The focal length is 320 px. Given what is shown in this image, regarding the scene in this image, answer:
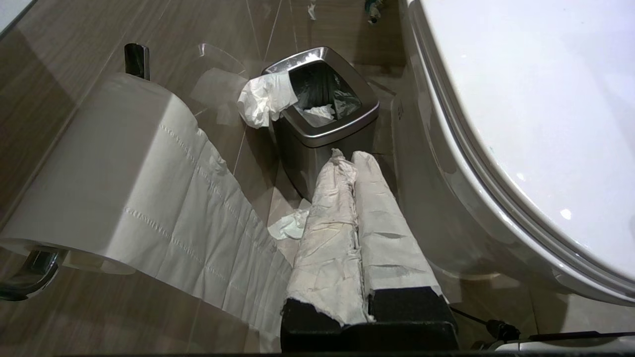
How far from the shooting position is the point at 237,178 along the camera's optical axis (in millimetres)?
586

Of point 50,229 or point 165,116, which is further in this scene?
point 165,116

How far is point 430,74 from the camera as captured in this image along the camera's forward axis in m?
0.460

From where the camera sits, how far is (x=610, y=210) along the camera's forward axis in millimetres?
314

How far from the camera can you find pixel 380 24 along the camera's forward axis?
971 mm

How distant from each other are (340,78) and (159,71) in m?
0.411

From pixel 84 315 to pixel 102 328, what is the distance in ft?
0.097

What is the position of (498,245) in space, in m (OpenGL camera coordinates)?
(0.216, -0.074, -0.382)

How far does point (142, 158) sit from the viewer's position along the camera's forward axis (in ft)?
0.557

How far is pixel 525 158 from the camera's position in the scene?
0.344m

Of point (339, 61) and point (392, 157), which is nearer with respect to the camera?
point (339, 61)

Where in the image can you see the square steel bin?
(324, 116)

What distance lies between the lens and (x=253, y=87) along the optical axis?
0.611m

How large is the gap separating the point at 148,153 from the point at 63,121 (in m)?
0.098

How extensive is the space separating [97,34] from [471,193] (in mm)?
395

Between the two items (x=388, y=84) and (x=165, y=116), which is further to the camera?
(x=388, y=84)

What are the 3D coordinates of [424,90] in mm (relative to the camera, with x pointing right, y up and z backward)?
(158, 136, -472)

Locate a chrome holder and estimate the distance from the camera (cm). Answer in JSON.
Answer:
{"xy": [41, 267], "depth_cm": 15.0}

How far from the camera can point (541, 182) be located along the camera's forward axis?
0.330 metres
